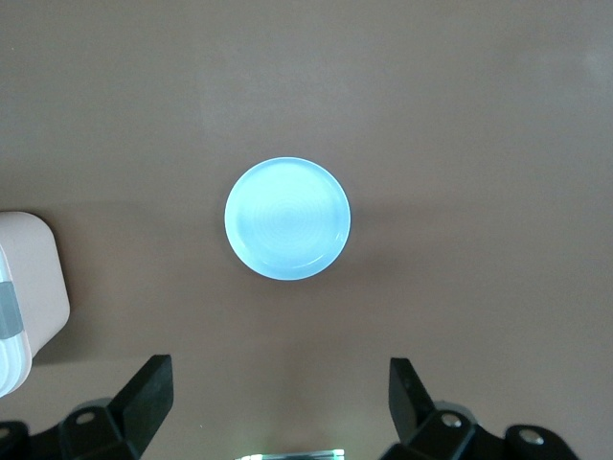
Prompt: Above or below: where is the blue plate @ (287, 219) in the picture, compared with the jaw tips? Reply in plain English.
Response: In the picture, the blue plate @ (287, 219) is above the jaw tips.

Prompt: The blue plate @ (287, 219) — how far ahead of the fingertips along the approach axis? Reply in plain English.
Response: Around 40.5 cm to go.

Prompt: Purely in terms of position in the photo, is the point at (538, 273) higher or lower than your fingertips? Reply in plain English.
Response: In the photo, the point at (538, 273) appears higher than the fingertips.

